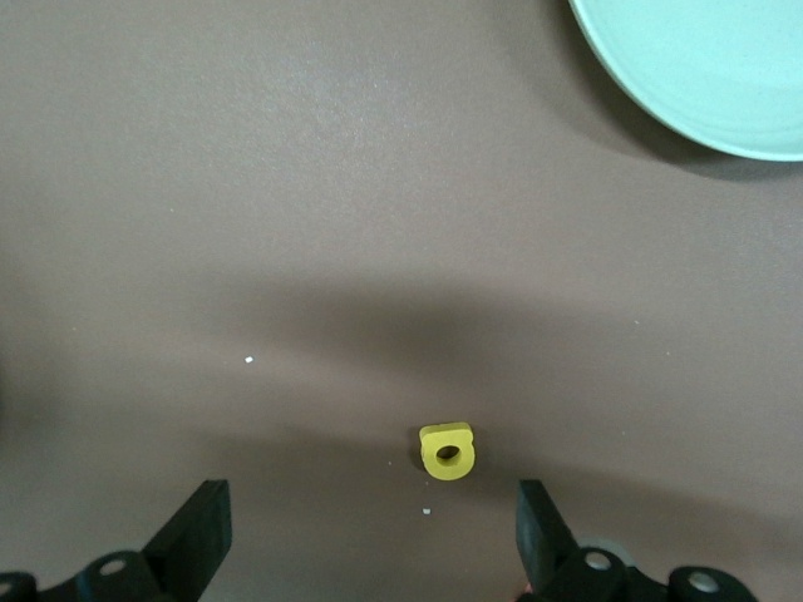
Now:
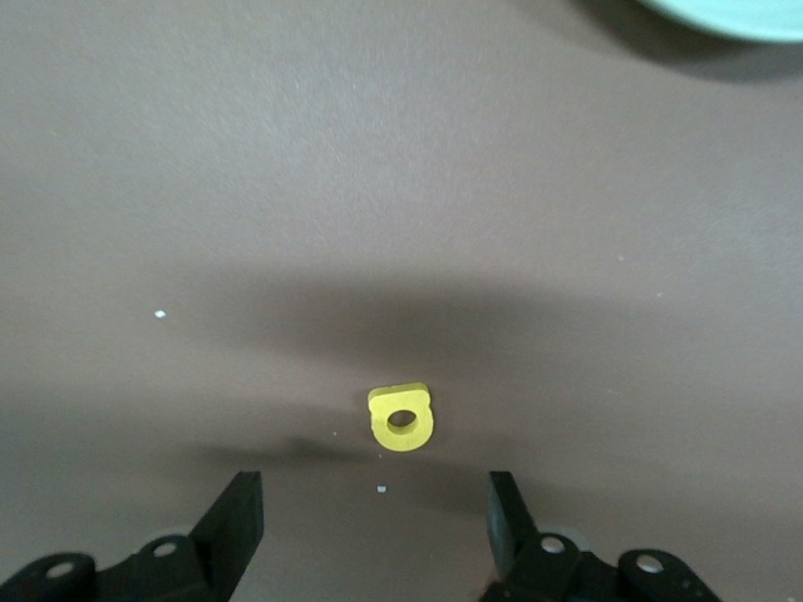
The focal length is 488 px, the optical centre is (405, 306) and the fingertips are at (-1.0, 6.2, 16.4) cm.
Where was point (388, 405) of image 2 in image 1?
[437, 441]
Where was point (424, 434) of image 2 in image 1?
[467, 466]
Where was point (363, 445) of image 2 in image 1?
[413, 474]
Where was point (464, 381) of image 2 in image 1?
[498, 417]
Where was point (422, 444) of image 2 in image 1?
[465, 474]
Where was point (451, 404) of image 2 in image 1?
[490, 440]
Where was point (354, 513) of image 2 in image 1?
[402, 532]
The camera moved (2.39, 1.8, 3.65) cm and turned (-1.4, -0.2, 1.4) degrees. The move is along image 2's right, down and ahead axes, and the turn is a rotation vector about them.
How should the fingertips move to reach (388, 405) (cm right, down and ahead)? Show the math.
Match in image 1: (437, 441)
Lens distortion: small
Corrected for the turn = (437, 441) rotated by (1.4, 0.2, -1.4) degrees = (442, 427)
Shift in x = 442 - 388 = 54 px
Pixels from centre = 442 - 405 = 37 px
Depth = (focal length * move right - pixels from centre * move ahead) / shift = (488 * 2.39 - 37 * 3.65) / 54 = (1166.32 - 135.05) / 54 = 1031.27 / 54 = 19.1 cm
Right of the camera = (x - centre x) * depth / focal length = (388 - 405) * 19.1 / 488 = -0.7 cm
Down from the camera = (y - centre y) * depth / focal length = (405 - 306) * 19.1 / 488 = 3.9 cm
From the fingertips = (right, down, depth) - fingertips = (-0.7, 3.9, 19.1) - (-1.0, 6.2, 16.4) = (0.3, -2.3, 2.7) cm
Between the fingers? no
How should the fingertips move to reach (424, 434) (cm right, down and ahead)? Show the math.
Match in image 1: (467, 466)
Lens distortion: small
Corrected for the turn = (467, 466) rotated by (1.4, 0.2, -1.4) degrees = (472, 451)
Shift in x = 472 - 424 = 48 px
Pixels from centre = 472 - 405 = 67 px
Depth = (focal length * move right - pixels from centre * move ahead) / shift = (488 * 2.39 - 67 * 3.65) / 48 = (1166.32 - 244.55) / 48 = 921.77 / 48 = 19.2 cm
Right of the camera = (x - centre x) * depth / focal length = (424 - 405) * 19.2 / 488 = 0.7 cm
Down from the camera = (y - centre y) * depth / focal length = (434 - 306) * 19.2 / 488 = 5.0 cm
From the fingertips = (right, down, depth) - fingertips = (0.7, 5.0, 19.2) - (-1.0, 6.2, 16.4) = (1.7, -1.2, 2.8) cm
Between the fingers? no
